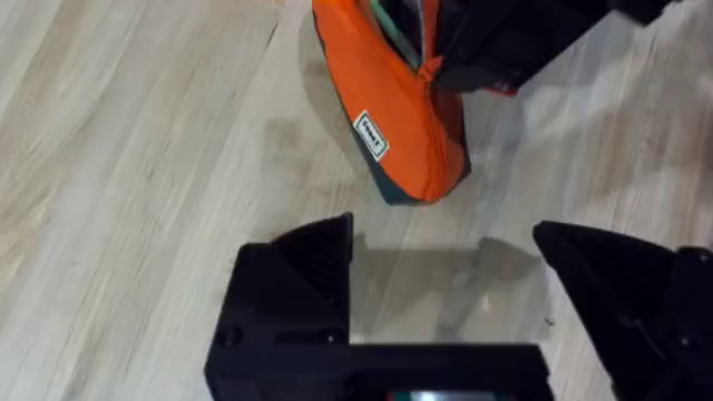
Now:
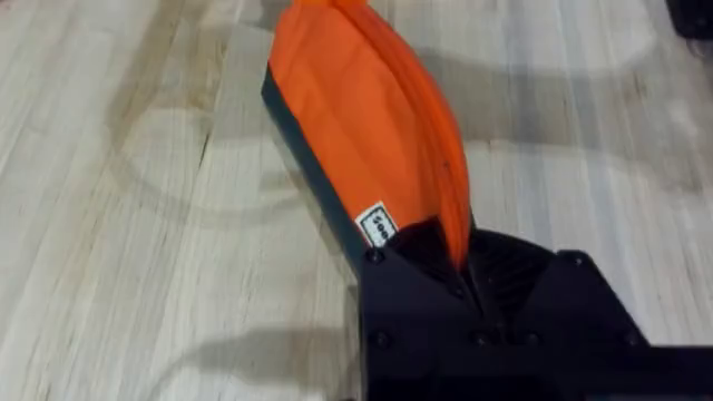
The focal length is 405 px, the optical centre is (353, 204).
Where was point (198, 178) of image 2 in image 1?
[263, 57]
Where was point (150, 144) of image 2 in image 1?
[235, 24]
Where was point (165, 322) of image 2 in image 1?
[224, 150]
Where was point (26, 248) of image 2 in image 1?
[146, 83]
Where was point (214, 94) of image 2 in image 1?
out of view
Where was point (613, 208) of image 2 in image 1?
[576, 148]
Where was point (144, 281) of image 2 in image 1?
[215, 121]
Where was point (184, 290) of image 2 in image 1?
[239, 133]
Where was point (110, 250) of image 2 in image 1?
[197, 95]
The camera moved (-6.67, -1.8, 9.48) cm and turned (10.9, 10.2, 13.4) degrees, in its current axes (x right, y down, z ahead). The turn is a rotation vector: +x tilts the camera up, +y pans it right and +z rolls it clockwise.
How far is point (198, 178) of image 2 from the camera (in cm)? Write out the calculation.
Same point in image 1: (263, 57)
Lens distortion: small
Corrected for the turn = (263, 57) rotated by (-10.9, -10.2, -13.4) degrees = (166, 166)
Shift in x = 166 − 198 = -32 px
Pixels from centre = 166 − 353 = -187 px
Depth = (focal length × move right − pixels from centre × move ahead) ÷ shift = (405 × (-6.67) − (-187) × 9.48) ÷ (-32) = (-2701.35 − (-1772.76)) ÷ (-32) = -928.59 ÷ (-32) = 29.0 cm
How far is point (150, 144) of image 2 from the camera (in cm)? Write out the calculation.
Same point in image 1: (235, 24)
Lens distortion: small
Corrected for the turn = (235, 24) rotated by (-10.9, -10.2, -13.4) degrees = (130, 140)
Shift in x = 130 − 150 = -20 px
Pixels from centre = 130 − 353 = -223 px
Depth = (focal length × move right − pixels from centre × move ahead) ÷ shift = (405 × (-6.67) − (-223) × 9.48) ÷ (-20) = (-2701.35 − (-2114.04)) ÷ (-20) = -587.31 ÷ (-20) = 29.4 cm
